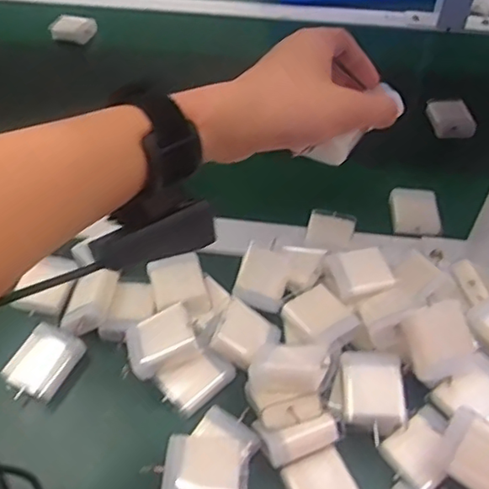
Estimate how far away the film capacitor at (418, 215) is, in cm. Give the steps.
Edges: (390, 212), (439, 212)
Real span ≈ 4.6 cm
Span in pixels = 439 - 390 = 49 px
Focal length ≈ 570 px
Distance = focal length * real span / span in pixels = 570 * 4.6 / 49 = 53.5 cm
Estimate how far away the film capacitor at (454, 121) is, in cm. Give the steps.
Edges: (428, 119), (474, 119)
Real span ≈ 5.1 cm
Span in pixels = 474 - 428 = 46 px
Distance = focal length * real span / span in pixels = 570 * 5.1 / 46 = 63.2 cm
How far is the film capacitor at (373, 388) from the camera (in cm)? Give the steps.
Edges: (381, 352), (382, 435)
Real span ≈ 5.7 cm
Span in pixels = sqrt((382 - 381)^2 + (435 - 352)^2) = 83 px
Distance = focal length * real span / span in pixels = 570 * 5.7 / 83 = 39.1 cm
